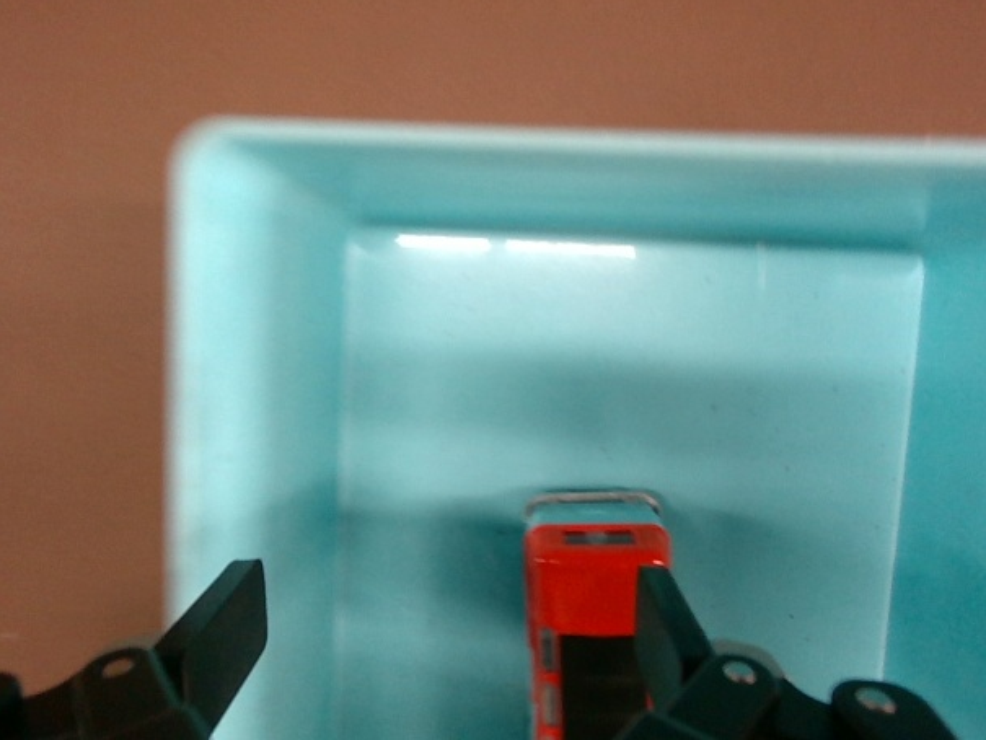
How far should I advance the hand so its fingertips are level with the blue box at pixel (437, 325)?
About 93 millimetres.
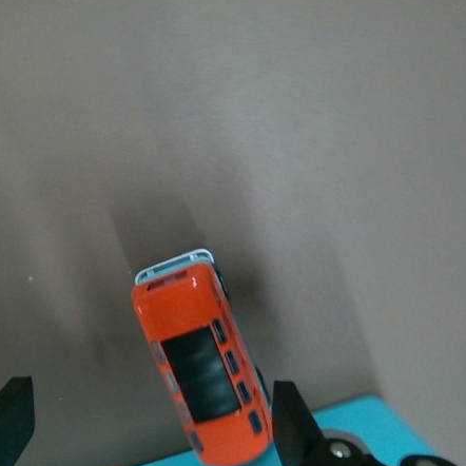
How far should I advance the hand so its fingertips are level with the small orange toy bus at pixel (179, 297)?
About 46 millimetres.
